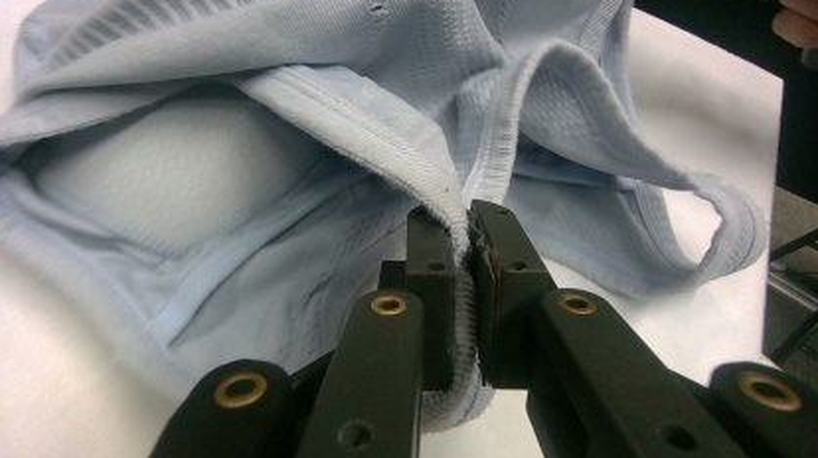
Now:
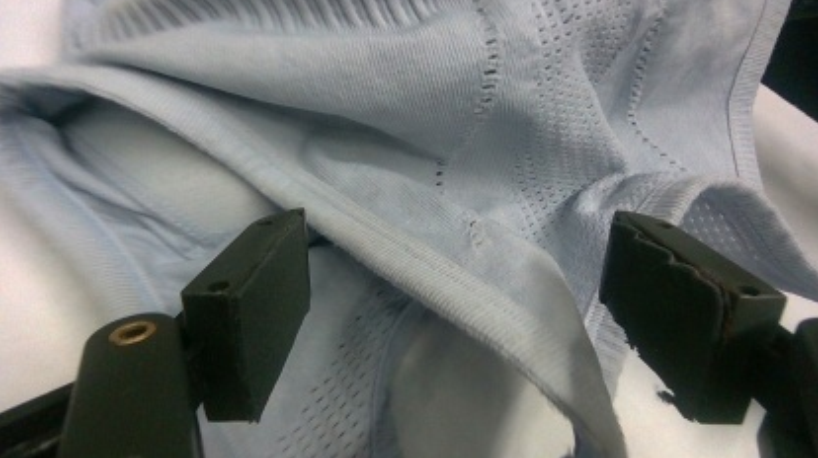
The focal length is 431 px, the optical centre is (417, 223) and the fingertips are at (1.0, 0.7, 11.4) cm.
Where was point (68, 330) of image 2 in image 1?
[78, 368]
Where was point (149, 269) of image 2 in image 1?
[129, 285]
